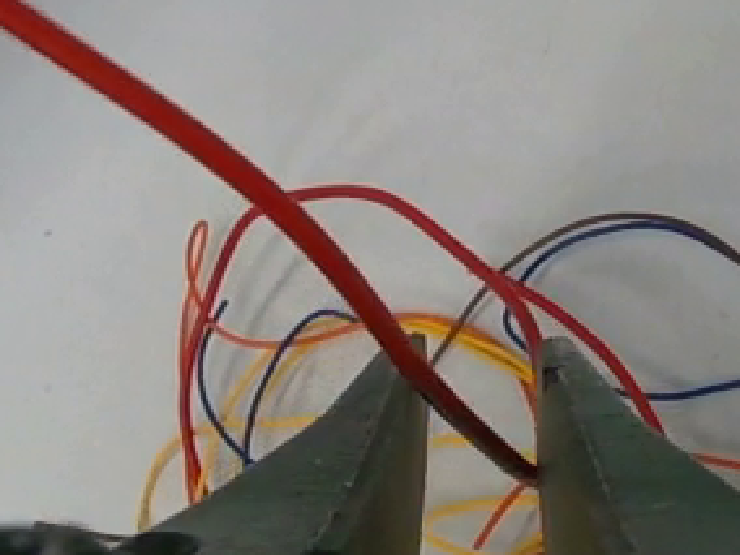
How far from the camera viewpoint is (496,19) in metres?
0.317

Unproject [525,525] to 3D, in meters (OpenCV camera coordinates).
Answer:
(0.041, 0.064, 0.264)

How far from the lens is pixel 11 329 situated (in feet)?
1.177

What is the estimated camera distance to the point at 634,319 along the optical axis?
269 millimetres

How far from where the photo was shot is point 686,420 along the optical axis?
25.5cm

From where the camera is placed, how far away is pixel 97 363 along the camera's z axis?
1.112 ft

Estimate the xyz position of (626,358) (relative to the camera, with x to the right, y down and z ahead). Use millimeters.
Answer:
(69, 21, 267)

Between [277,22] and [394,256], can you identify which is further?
[277,22]

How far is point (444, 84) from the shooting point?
31.7 cm

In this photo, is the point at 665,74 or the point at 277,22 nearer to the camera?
the point at 665,74

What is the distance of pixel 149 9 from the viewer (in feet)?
1.245

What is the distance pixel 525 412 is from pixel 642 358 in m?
0.035

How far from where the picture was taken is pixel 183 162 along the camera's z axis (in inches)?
13.80

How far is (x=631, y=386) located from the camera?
26.0 centimetres

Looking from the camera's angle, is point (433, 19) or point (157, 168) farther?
point (157, 168)

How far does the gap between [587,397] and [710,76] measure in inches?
7.61

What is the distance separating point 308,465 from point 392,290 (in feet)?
0.670

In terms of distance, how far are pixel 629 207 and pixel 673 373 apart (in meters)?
0.049

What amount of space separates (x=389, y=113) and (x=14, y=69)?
0.162m

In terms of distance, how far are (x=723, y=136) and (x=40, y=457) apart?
0.232 m

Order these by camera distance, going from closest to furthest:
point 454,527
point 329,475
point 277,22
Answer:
1. point 329,475
2. point 454,527
3. point 277,22

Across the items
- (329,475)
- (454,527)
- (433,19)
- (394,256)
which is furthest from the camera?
(433,19)

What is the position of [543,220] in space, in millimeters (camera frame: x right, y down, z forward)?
(50, -16, 289)
